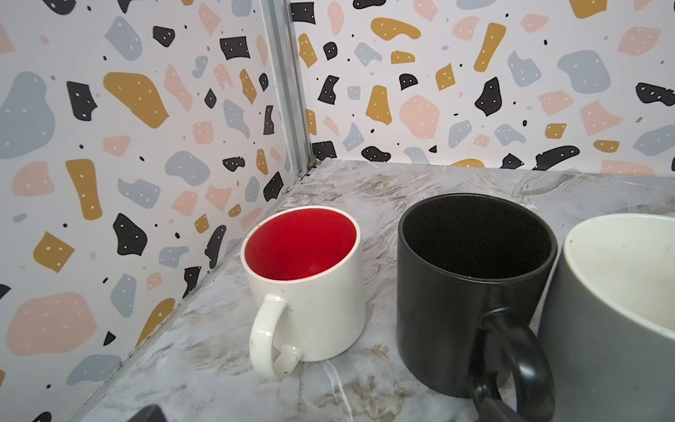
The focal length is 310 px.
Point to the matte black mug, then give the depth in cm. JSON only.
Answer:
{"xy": [464, 289], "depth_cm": 15.0}

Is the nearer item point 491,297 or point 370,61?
point 491,297

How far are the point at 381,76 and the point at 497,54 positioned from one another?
0.144 metres

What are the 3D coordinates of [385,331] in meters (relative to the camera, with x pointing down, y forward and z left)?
(0.090, 0.244, -0.037)

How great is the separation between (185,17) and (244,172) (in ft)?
0.578

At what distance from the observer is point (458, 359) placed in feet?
0.570

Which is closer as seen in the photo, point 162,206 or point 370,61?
point 162,206

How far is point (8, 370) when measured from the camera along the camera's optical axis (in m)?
0.217

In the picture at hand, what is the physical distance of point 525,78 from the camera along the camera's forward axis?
41.2 cm

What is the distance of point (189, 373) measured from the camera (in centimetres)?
22.7

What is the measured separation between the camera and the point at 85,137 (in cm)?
26.7

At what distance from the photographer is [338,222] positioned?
0.242 metres

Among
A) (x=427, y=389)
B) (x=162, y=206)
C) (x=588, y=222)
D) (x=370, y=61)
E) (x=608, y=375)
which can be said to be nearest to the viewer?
(x=608, y=375)

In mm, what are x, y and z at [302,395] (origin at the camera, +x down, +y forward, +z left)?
(120, 206, 24)

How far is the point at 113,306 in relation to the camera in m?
0.288

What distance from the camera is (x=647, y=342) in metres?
0.113

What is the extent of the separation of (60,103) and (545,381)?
0.361 metres

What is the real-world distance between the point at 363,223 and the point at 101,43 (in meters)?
0.293
